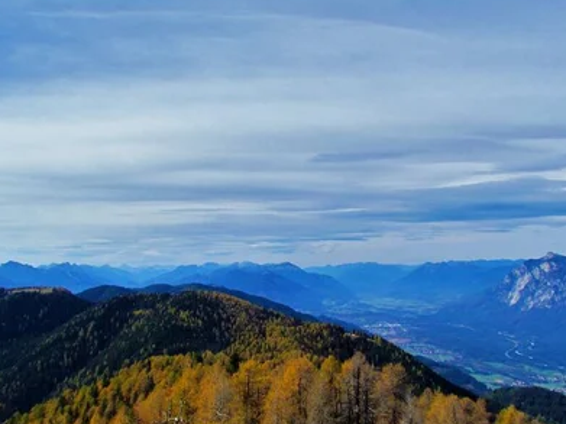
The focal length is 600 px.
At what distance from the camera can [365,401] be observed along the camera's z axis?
7511cm

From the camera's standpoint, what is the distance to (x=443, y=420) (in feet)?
238

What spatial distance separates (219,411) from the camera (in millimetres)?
76654

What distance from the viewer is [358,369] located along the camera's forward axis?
76268 mm
